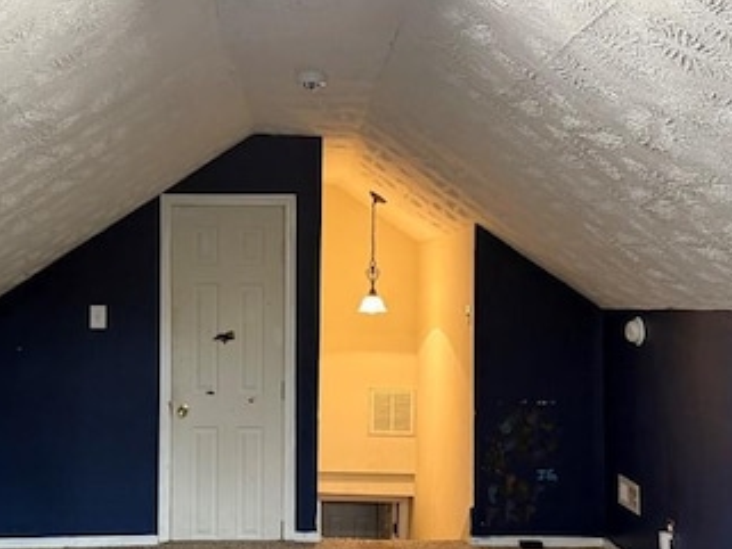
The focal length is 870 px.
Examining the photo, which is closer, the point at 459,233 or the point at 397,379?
the point at 459,233

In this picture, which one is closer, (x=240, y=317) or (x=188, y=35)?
(x=188, y=35)

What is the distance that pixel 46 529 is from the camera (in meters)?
4.59

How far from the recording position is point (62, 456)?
462cm

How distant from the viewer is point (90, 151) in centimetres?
316

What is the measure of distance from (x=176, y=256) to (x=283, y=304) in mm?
654

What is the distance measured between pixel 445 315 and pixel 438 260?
1.44ft

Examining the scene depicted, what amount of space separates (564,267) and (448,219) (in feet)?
3.24

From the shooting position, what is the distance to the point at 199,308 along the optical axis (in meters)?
4.82

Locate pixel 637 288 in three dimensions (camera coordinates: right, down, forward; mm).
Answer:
(1185, 64, 3921)

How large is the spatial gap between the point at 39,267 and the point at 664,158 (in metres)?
3.32

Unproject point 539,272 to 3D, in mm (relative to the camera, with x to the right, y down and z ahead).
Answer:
(948, -8, 4887)

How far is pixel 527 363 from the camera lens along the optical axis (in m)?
4.87

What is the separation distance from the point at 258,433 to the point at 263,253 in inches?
39.6

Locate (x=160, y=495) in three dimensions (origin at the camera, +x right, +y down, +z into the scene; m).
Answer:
(-1.13, 1.21, 4.68)

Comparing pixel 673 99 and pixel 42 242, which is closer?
pixel 673 99

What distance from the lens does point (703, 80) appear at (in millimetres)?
1864

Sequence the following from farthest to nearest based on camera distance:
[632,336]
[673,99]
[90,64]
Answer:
[632,336] > [90,64] > [673,99]

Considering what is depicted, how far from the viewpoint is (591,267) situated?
406 cm

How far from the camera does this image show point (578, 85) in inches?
88.9

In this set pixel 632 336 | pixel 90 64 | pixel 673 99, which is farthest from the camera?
pixel 632 336

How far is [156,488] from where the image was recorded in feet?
15.4

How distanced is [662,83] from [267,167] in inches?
123
